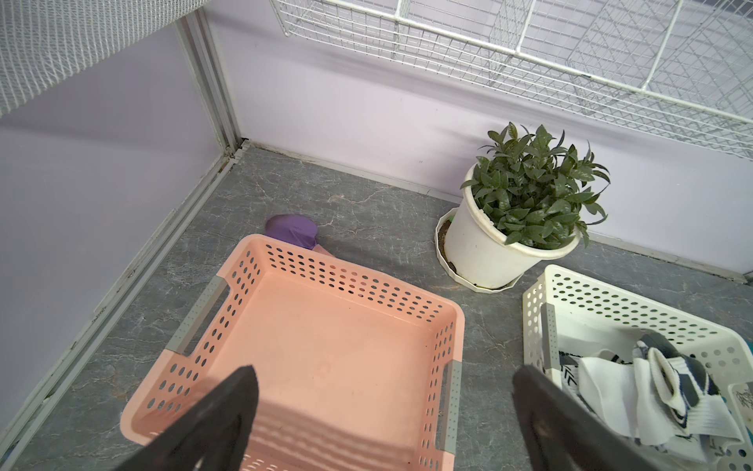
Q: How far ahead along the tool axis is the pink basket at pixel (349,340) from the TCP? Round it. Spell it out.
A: twenty centimetres
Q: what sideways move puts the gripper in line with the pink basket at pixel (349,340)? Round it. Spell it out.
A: left four centimetres
